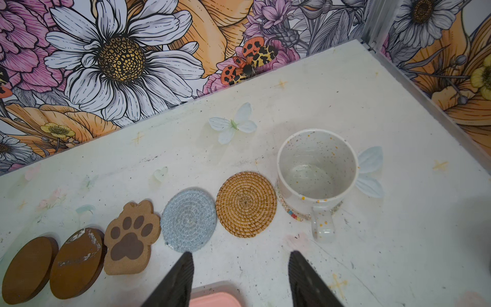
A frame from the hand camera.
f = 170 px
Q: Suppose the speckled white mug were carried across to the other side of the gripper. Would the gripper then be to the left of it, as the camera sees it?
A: no
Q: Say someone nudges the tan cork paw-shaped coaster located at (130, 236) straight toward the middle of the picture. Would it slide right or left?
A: right
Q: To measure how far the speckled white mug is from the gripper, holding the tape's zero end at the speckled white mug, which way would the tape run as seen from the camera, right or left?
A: left
